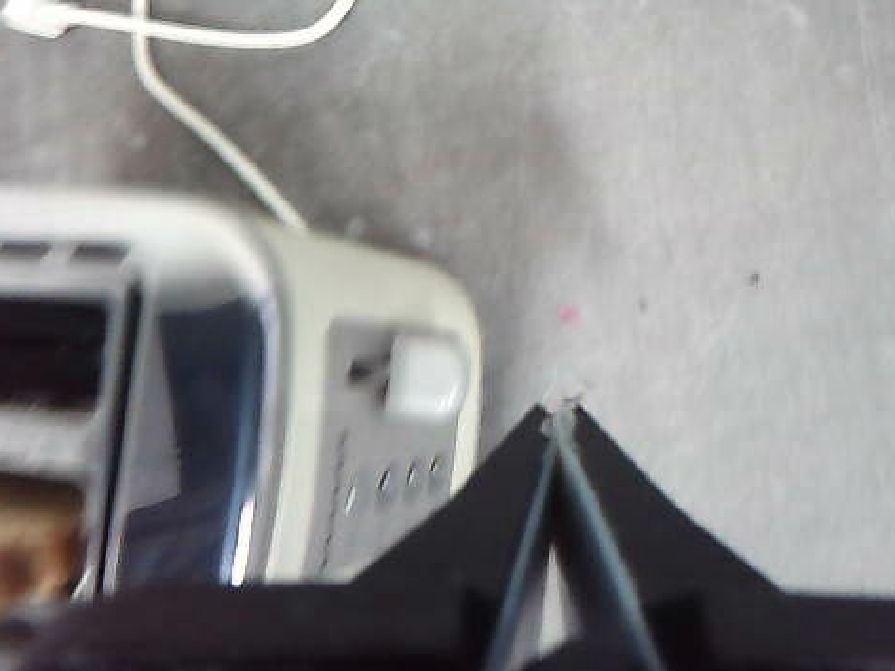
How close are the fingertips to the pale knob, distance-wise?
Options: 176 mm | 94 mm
176 mm
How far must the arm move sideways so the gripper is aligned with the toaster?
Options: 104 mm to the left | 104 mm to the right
104 mm to the left
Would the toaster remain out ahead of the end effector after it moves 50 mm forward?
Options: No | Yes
Yes
